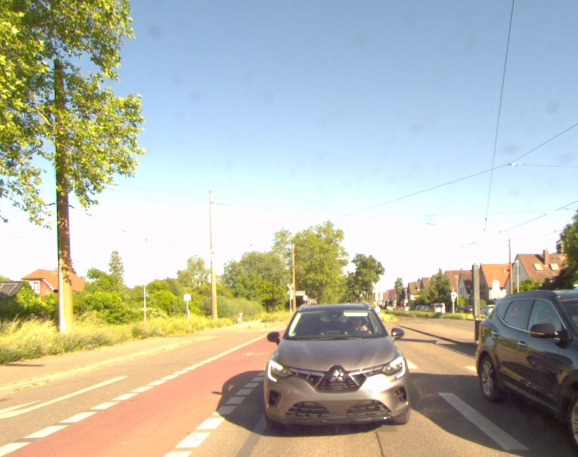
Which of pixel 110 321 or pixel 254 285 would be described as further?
pixel 254 285

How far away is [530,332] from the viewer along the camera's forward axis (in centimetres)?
480

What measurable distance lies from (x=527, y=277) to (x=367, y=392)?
72.3 metres

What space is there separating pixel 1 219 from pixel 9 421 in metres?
7.64

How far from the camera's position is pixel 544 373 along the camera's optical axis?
13.8ft

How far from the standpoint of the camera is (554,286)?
144ft

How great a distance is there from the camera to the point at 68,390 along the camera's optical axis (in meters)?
9.41

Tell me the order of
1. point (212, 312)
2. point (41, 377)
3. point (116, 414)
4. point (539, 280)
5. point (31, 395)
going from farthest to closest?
point (539, 280)
point (212, 312)
point (41, 377)
point (31, 395)
point (116, 414)

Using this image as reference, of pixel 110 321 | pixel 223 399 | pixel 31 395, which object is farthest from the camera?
pixel 110 321

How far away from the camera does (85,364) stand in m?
12.9

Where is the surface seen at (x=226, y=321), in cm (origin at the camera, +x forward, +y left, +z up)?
(3341, 471, -738)

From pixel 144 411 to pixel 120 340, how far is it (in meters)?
11.7

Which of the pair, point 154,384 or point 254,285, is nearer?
point 154,384

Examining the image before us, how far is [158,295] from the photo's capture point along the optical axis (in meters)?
36.2

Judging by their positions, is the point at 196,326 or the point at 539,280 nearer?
the point at 196,326

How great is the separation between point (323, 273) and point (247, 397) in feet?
229

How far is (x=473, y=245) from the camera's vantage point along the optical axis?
24.6 metres

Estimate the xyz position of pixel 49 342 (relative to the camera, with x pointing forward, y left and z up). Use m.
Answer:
(13.89, 7.41, -3.66)

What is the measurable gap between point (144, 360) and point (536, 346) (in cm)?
1299

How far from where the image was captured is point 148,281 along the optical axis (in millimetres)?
41650

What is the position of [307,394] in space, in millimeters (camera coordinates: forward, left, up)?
(4461, -208, -1827)

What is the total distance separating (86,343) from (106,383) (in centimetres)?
599

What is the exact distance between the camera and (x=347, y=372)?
4.55 m
